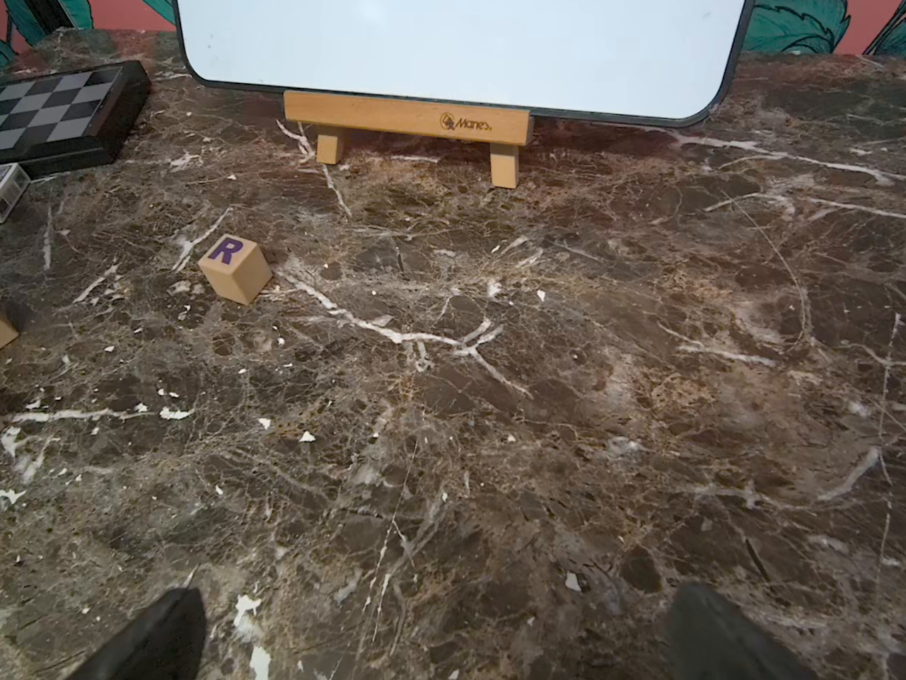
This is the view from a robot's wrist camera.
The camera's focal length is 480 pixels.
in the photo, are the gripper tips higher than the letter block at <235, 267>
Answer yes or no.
No.

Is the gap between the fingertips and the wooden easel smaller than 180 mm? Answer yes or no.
No.

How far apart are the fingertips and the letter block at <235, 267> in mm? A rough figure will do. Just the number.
265

